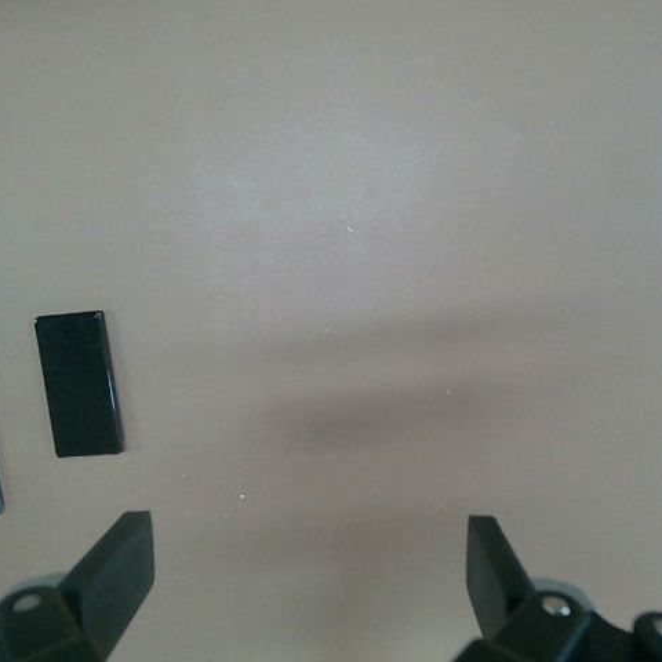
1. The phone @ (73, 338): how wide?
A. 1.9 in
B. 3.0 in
B.
